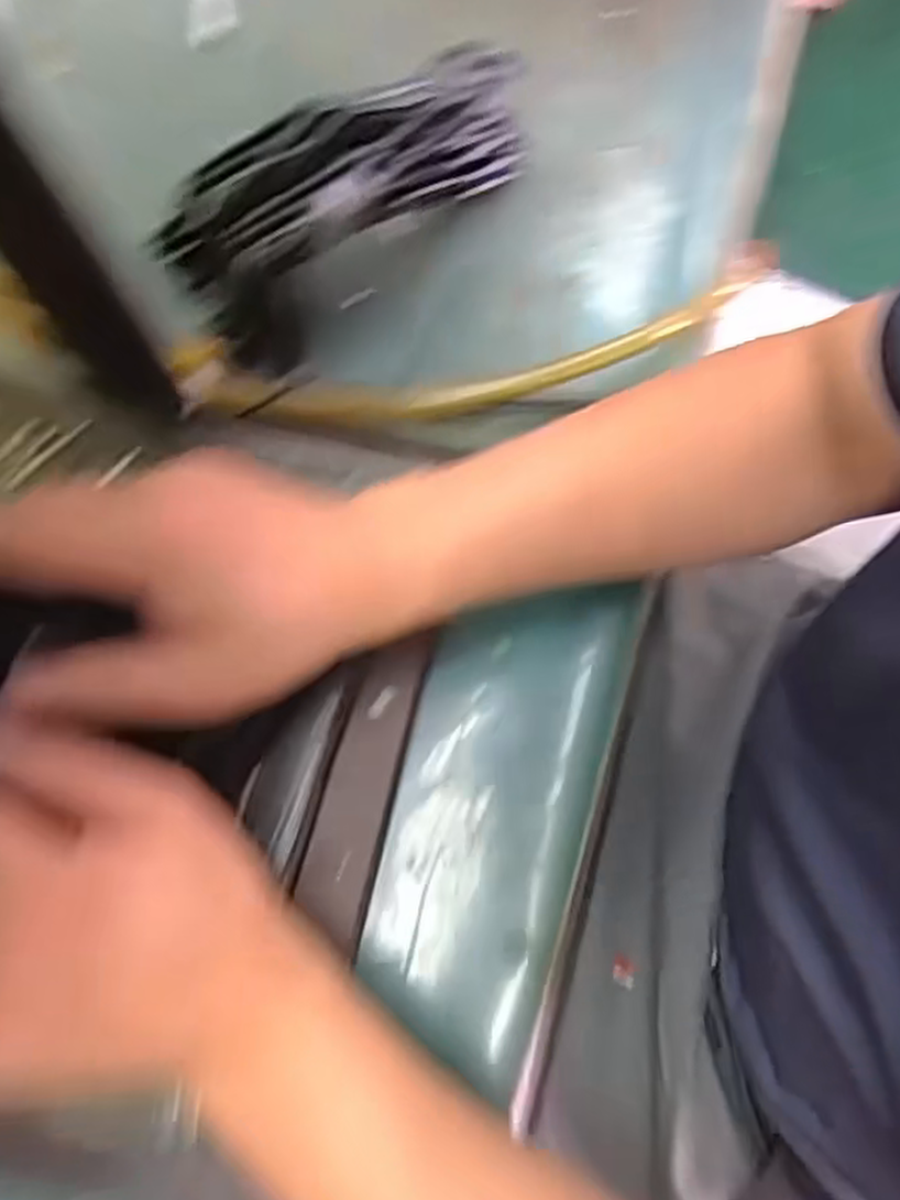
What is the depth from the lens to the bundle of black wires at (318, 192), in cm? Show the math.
Opposite edges: (208, 321), (512, 57)
True size across the view ≈ 22.0 cm
Apparent size = sqrt((512 - 208)^2 + (321 - 57)^2) = 403 px
Focal length ≈ 860 px
Depth = focal length * true size / apparent size = 860 * 22.0 / 403 = 46.9 cm
